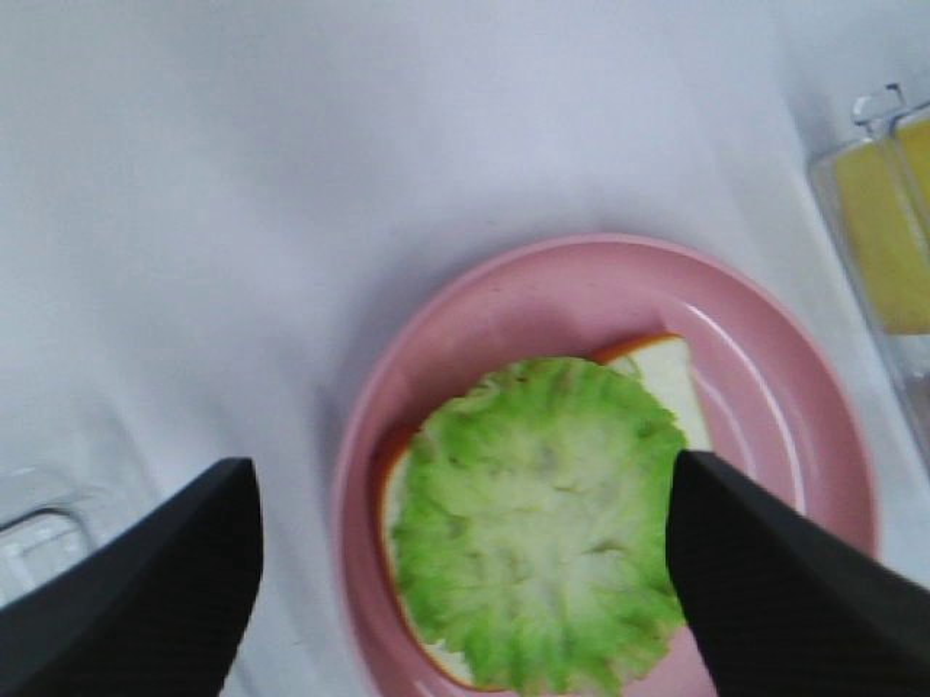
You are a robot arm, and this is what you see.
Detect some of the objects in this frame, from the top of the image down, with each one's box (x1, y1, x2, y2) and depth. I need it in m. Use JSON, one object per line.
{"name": "clear plastic container", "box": [811, 84, 930, 466], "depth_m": 0.291}
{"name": "pink plate", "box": [333, 234, 875, 697], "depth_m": 0.294}
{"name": "white bread slice", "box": [379, 334, 712, 688], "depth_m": 0.269}
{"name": "green lettuce leaf", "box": [391, 357, 684, 694], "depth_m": 0.249}
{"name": "clear plastic container", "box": [0, 388, 155, 607], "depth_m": 0.241}

